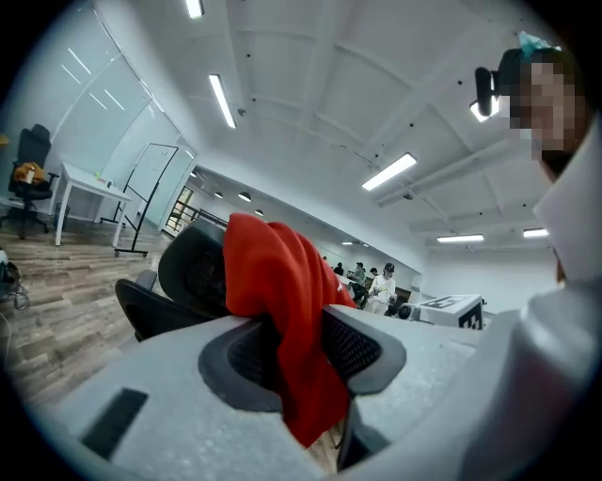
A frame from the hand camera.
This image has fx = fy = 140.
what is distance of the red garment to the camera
0.10 m
